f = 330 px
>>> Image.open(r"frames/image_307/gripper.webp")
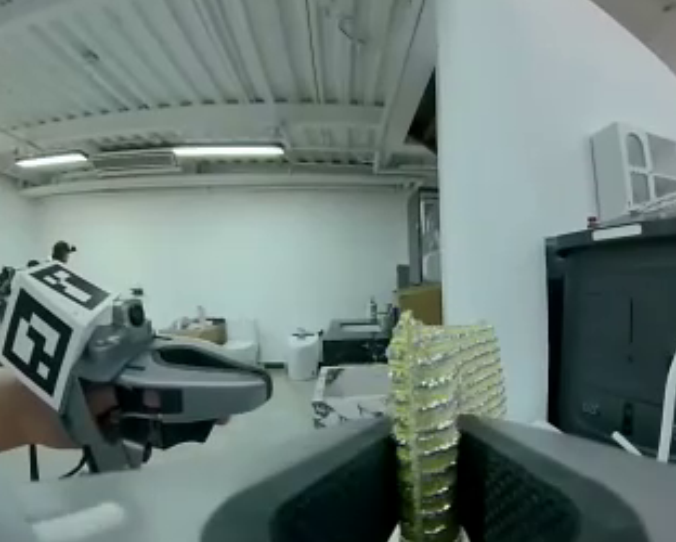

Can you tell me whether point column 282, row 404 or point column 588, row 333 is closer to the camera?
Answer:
point column 588, row 333
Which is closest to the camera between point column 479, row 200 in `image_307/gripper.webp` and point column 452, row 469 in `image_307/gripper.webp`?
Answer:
point column 452, row 469 in `image_307/gripper.webp`
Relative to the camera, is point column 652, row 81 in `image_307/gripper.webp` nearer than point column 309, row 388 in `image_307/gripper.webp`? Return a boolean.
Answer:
true
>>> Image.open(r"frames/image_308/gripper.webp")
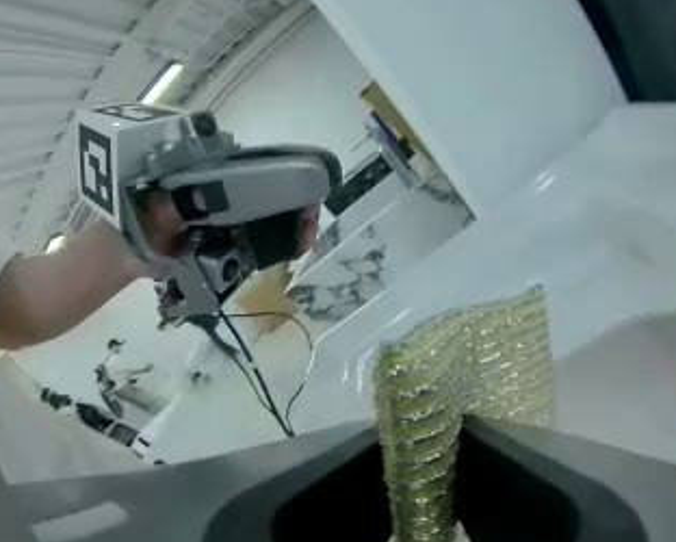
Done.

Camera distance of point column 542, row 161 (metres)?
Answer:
0.33
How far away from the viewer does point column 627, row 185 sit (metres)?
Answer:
0.20
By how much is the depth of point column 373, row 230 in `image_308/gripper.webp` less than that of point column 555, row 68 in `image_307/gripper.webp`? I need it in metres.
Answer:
0.93
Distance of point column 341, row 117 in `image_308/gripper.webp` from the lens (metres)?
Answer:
3.27
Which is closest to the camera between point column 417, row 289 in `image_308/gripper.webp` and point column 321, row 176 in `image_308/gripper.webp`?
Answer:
point column 321, row 176 in `image_308/gripper.webp`
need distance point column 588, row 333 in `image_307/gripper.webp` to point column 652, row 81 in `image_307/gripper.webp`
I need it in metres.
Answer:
2.70
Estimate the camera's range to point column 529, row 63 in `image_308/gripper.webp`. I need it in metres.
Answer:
0.29
